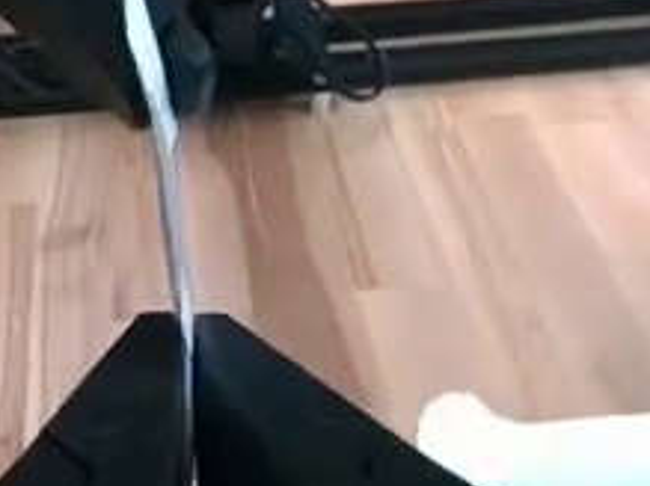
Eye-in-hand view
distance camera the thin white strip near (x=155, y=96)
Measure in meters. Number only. 0.124
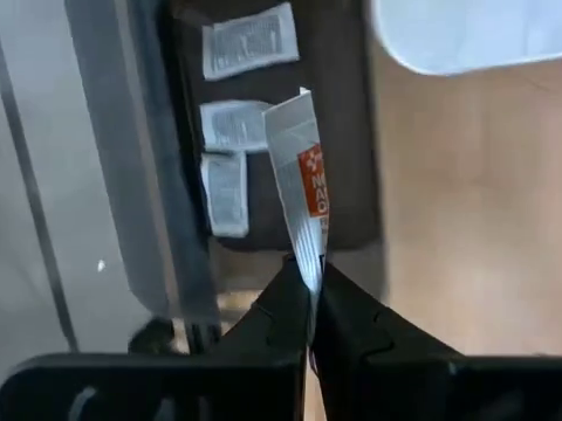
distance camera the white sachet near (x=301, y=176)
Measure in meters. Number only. 0.085
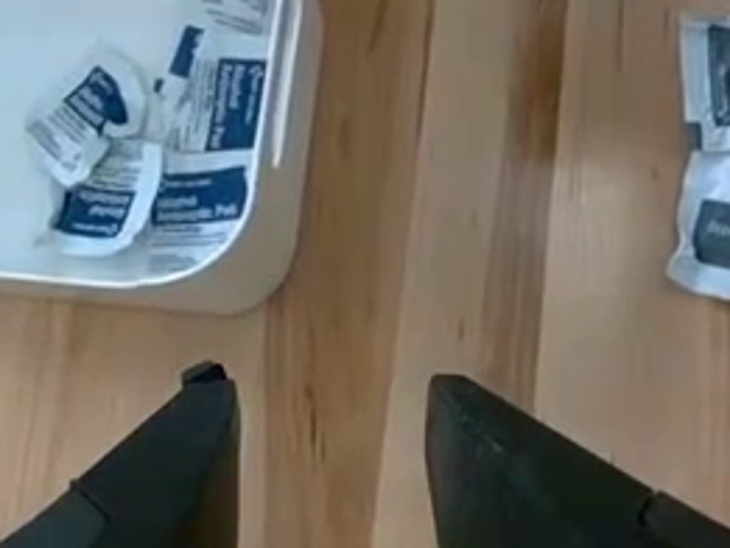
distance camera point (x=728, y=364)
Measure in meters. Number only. 0.278
